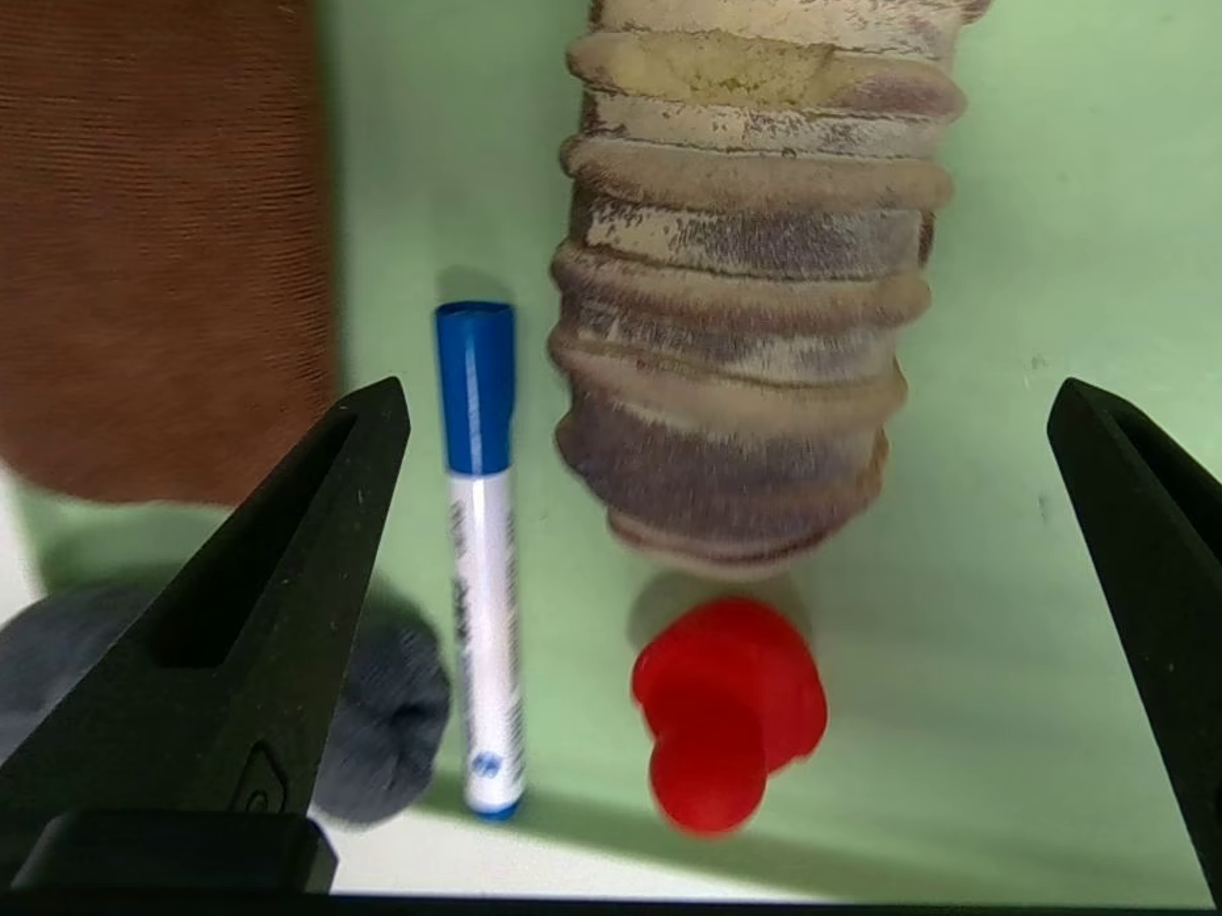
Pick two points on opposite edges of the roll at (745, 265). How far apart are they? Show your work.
Actual size ≈ 6.6 cm
Edge pixels: (556, 250), (925, 280)
Apparent size = √((925 - 556)² + (280 - 250)²) = 370 px
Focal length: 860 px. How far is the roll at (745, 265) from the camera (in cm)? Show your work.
Distance = focal length × actual size / apparent size = 860 × 6.6 / 370 = 15.3 cm
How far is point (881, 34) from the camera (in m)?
0.131
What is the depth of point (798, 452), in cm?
15.3
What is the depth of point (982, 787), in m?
0.216
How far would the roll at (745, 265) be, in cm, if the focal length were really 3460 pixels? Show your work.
Distance = focal length × actual size / apparent size = 3460 × 6.6 / 370 = 61.7 cm
